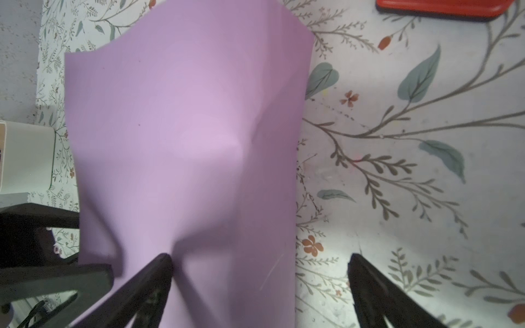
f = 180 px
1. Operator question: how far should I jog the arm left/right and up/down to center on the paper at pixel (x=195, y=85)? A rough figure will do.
left: 3 cm / up: 8 cm
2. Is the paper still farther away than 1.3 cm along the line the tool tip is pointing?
yes
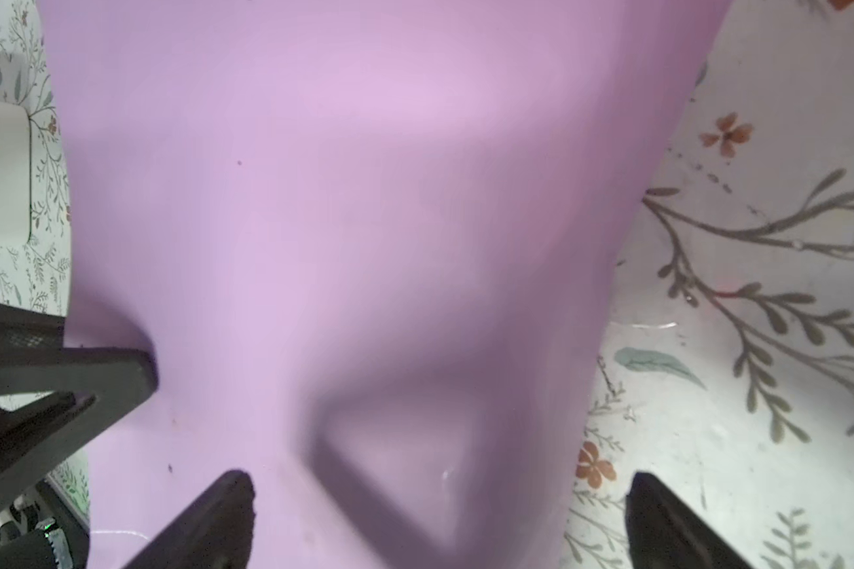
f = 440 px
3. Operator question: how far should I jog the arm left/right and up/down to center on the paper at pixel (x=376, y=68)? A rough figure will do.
left: 1 cm / up: 8 cm
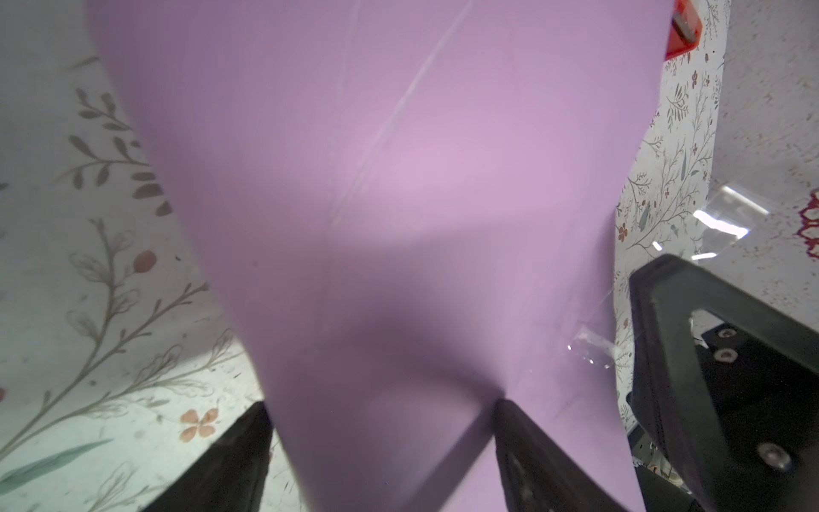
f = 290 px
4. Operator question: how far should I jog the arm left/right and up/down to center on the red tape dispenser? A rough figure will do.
right: 14 cm / up: 12 cm
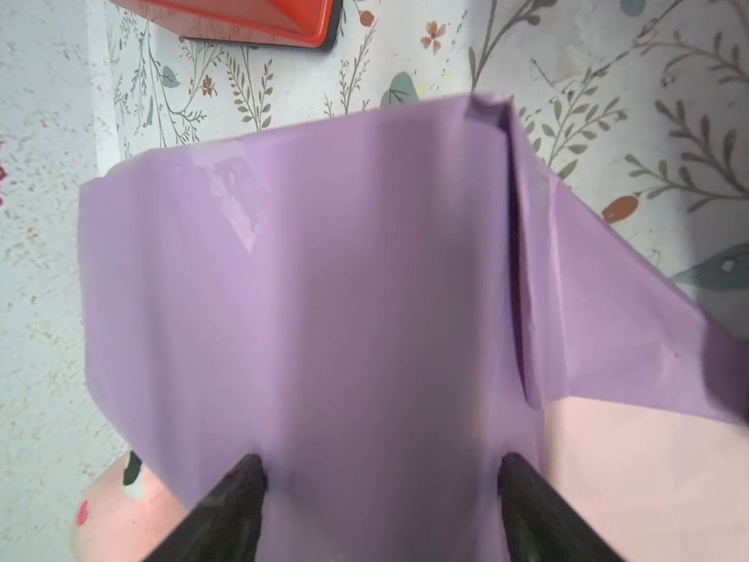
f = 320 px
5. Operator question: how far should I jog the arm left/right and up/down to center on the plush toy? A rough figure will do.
left: 18 cm / down: 15 cm
